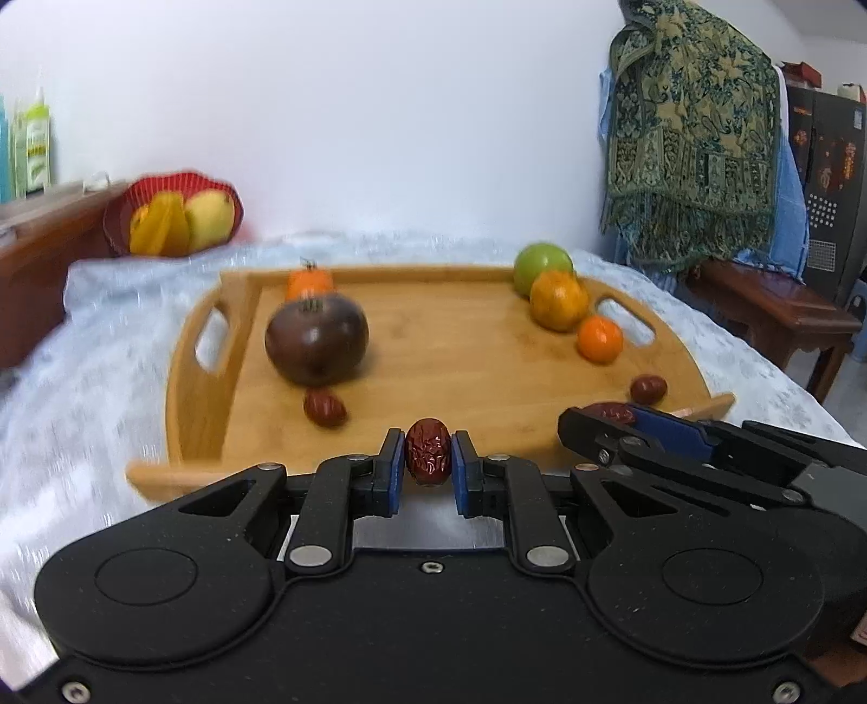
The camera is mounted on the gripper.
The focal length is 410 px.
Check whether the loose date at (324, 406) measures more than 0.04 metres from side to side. No.
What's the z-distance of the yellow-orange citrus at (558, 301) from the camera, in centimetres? 31.1
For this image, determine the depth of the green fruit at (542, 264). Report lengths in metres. 0.356
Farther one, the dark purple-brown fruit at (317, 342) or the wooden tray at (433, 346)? wooden tray
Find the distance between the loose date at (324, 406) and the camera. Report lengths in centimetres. 20.4
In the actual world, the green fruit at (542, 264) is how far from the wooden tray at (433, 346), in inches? 5.4
